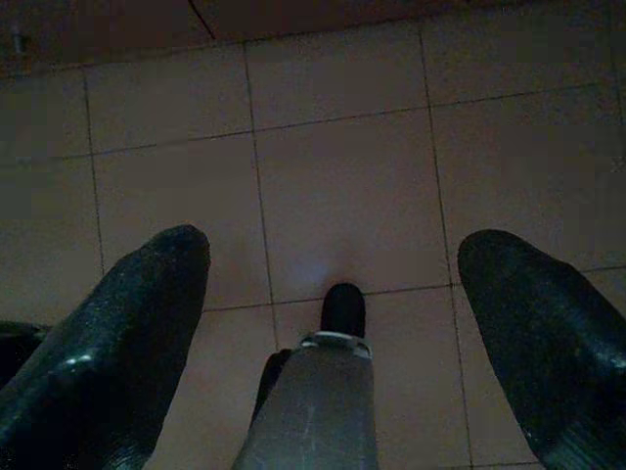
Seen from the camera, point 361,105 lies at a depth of 639 millimeters.
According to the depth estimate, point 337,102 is 643 millimeters from the camera.
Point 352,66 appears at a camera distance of 639 millimeters.
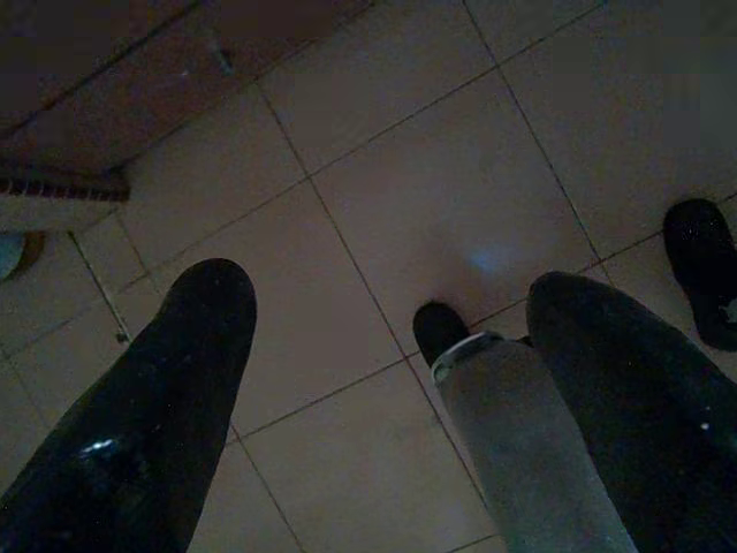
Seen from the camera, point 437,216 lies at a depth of 629 millimeters.
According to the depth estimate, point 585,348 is 81 millimeters from the camera.
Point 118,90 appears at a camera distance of 481 millimeters.
